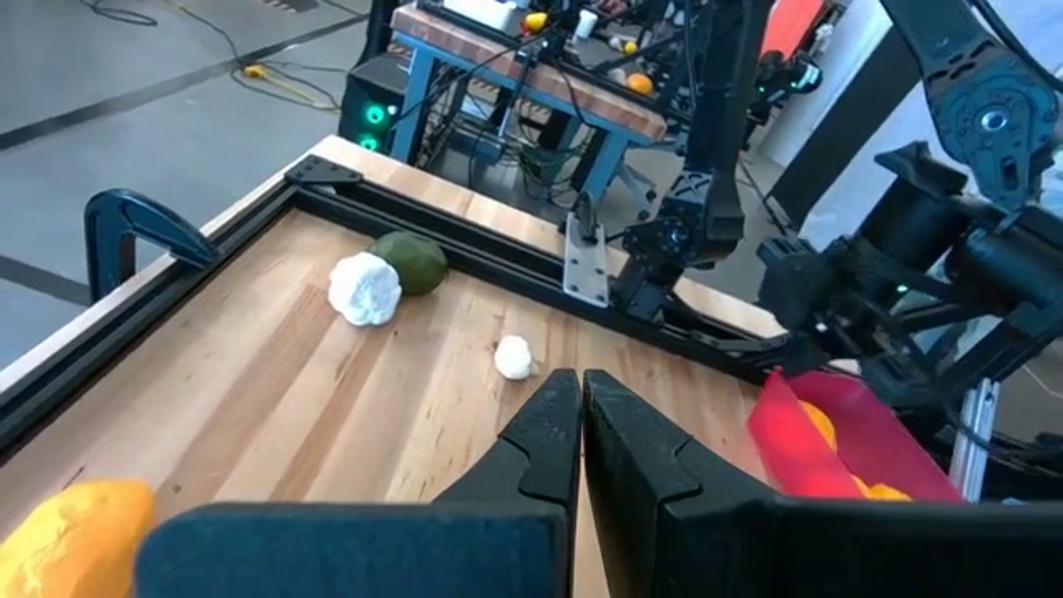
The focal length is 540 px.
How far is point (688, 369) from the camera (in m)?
0.569
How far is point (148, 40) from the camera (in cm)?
268.5
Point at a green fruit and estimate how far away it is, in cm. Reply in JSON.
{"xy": [411, 251], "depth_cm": 46.8}
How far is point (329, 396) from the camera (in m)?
0.375
